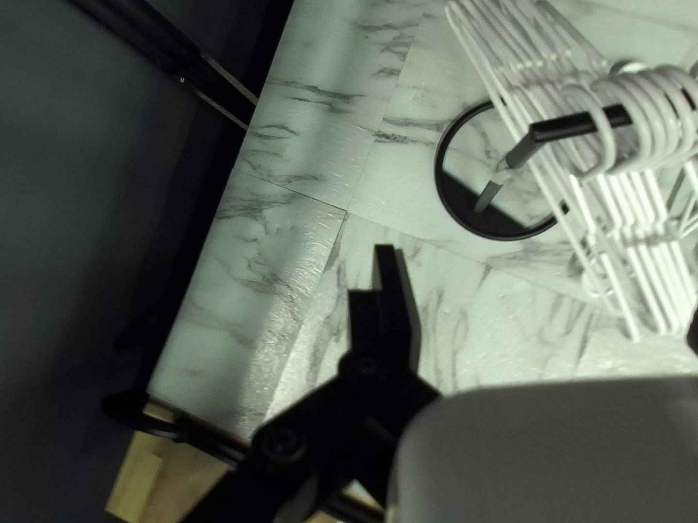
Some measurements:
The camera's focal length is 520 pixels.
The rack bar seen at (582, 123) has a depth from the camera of 27 cm.
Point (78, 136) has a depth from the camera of 55 cm.
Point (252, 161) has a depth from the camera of 66 cm.
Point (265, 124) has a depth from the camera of 66 cm.
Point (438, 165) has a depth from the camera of 62 cm.
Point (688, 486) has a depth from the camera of 7 cm.
